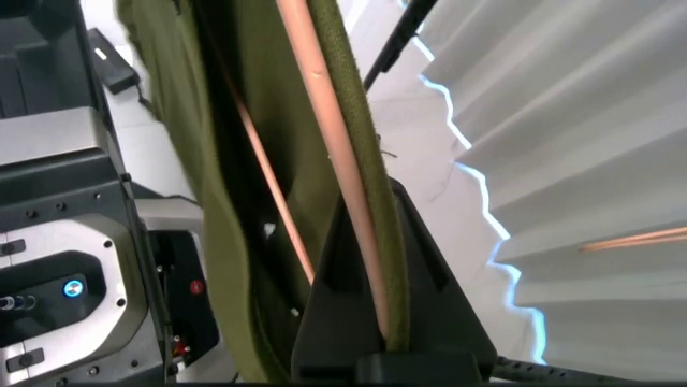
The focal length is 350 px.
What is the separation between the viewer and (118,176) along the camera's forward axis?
380 mm

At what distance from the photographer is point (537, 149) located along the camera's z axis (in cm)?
116.5

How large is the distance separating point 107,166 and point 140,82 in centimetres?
89.7

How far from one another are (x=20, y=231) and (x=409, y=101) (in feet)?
4.407

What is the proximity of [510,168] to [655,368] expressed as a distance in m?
0.707

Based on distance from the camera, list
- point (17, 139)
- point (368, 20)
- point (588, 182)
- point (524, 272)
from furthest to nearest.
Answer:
point (368, 20) → point (524, 272) → point (588, 182) → point (17, 139)

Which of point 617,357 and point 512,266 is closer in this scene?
point 617,357

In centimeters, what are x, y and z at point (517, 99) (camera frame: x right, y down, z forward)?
(61.9, -32.5, 120.6)

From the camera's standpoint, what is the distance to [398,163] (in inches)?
52.95

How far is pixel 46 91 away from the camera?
36.1 centimetres

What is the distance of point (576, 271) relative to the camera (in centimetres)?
108.2

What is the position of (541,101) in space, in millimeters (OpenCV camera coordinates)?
(648, -293, 1112)

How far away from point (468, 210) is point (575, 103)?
1.718ft

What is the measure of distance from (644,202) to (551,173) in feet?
0.885

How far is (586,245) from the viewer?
1033mm

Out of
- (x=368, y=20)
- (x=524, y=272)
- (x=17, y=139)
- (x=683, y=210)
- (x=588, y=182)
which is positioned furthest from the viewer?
(x=368, y=20)

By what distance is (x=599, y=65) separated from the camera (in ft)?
3.074

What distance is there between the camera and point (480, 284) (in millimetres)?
1286

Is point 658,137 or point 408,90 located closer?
point 658,137

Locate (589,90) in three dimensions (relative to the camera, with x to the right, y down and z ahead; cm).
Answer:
(70.4, -28.7, 97.0)

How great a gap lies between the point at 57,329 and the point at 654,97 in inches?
47.80

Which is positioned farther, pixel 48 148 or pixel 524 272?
pixel 524 272

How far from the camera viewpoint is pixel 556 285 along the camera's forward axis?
3.763ft
